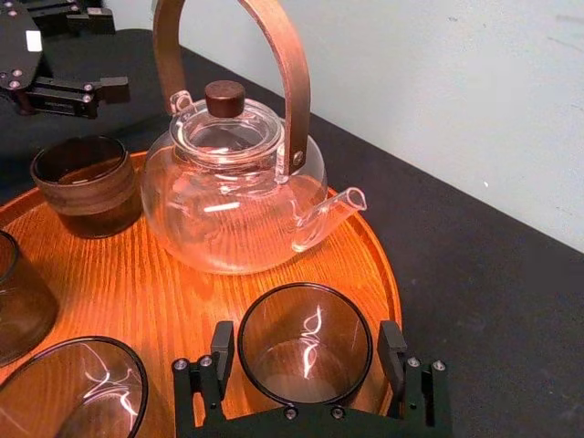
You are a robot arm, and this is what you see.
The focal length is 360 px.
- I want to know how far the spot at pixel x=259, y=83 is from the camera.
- about 0.549 metres
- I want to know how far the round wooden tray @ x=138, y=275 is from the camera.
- about 0.273 metres
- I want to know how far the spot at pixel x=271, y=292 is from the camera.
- about 0.188 metres
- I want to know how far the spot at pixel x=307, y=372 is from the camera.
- about 0.205 metres
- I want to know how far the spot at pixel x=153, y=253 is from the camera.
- about 0.290 metres
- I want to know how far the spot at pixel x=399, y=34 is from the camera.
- about 0.352 metres
